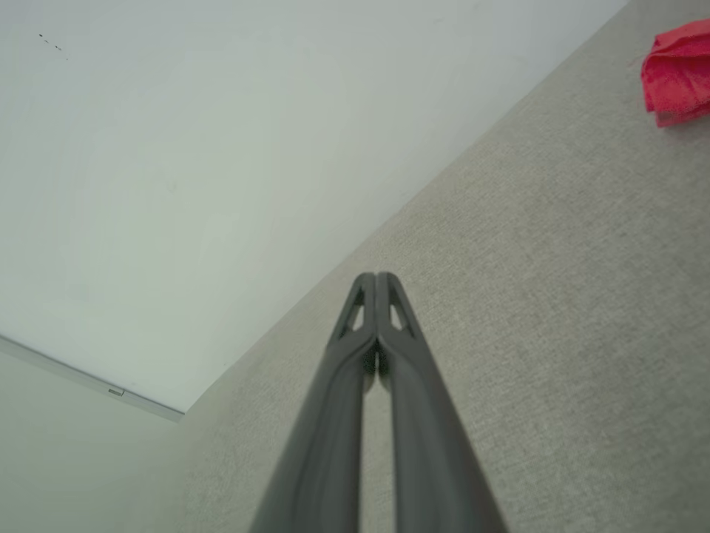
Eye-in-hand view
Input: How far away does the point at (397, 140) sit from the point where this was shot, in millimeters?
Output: about 591 mm
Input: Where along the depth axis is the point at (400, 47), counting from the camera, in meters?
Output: about 0.52 m
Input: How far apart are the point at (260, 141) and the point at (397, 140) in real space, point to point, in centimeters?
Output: about 23 cm
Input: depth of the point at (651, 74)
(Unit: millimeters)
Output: about 178 mm
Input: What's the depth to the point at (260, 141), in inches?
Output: about 24 in
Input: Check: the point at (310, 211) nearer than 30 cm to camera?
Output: no
